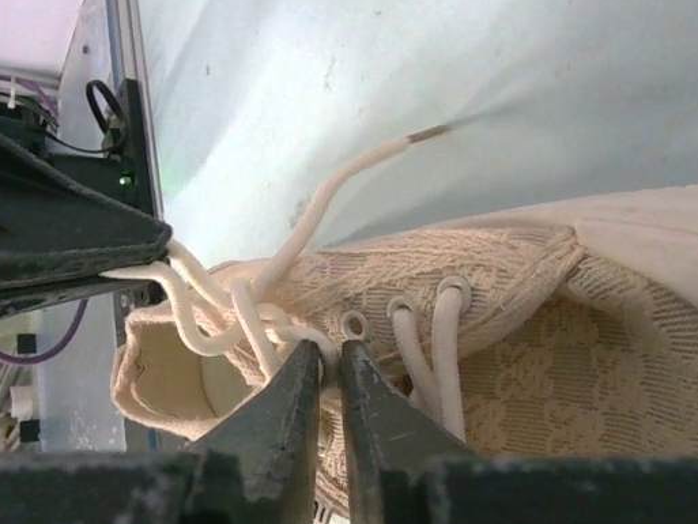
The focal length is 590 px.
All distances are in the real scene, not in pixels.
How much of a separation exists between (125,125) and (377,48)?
0.984 feet

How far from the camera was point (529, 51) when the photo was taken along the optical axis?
0.586 feet

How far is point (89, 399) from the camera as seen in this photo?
56.8 centimetres

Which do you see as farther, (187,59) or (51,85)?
(51,85)

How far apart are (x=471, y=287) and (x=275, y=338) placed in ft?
0.187

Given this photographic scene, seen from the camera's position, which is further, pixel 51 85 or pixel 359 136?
pixel 51 85

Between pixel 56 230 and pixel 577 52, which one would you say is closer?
pixel 56 230

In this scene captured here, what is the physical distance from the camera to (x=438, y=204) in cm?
20.6

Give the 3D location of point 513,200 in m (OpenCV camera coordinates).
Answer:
(0.050, -0.019, 0.181)

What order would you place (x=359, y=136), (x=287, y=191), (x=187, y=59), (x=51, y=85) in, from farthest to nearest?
(x=51, y=85) → (x=187, y=59) → (x=287, y=191) → (x=359, y=136)

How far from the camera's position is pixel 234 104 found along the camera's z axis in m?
0.339

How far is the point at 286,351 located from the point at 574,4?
0.126 meters

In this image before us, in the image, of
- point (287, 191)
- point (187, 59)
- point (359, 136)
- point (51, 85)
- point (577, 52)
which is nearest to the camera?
point (577, 52)

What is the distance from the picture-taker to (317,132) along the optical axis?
0.268m

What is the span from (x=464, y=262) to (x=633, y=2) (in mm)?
87

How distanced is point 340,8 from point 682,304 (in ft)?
0.687

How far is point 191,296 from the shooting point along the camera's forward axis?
0.166 metres

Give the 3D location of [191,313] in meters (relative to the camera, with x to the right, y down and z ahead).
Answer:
(-0.045, 0.015, 0.167)

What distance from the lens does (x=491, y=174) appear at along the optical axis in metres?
0.188

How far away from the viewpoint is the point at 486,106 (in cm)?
19.1

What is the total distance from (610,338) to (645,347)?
11 mm

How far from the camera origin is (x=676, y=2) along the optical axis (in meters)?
0.145

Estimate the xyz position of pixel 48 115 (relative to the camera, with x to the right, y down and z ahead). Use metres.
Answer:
(-0.386, -0.188, 0.741)
